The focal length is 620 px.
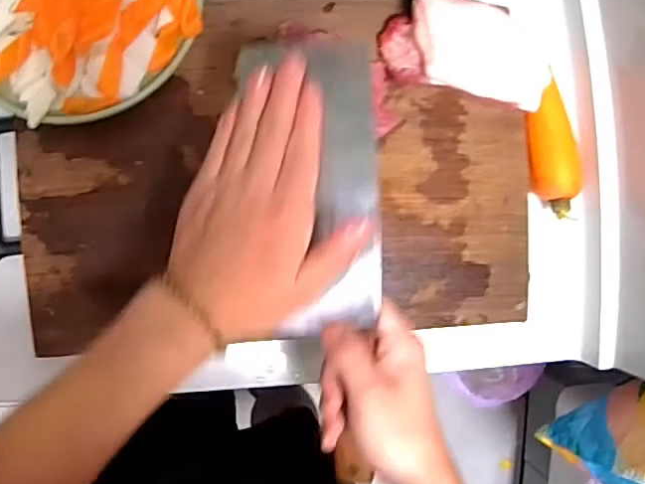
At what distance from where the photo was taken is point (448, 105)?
1.732 ft

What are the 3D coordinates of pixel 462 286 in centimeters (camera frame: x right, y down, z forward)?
(12.6, 3.7, 54.4)

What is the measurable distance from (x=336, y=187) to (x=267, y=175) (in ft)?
0.143

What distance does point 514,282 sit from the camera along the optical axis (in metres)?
0.554

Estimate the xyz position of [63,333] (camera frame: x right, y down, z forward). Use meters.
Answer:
(-0.217, 0.073, 0.480)

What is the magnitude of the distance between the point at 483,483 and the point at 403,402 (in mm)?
1287

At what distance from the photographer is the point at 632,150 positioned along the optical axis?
1.871 feet

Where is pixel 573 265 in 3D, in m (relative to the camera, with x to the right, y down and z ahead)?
(0.247, 0.017, 0.569)

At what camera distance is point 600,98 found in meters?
0.541

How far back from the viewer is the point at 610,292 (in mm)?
548

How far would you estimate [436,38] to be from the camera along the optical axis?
1.566 feet

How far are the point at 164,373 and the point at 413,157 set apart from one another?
0.960ft

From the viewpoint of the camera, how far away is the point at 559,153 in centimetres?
53.3

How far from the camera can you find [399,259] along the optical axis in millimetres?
528

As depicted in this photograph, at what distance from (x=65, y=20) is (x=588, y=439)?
2.020ft

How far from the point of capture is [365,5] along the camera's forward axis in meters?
0.514
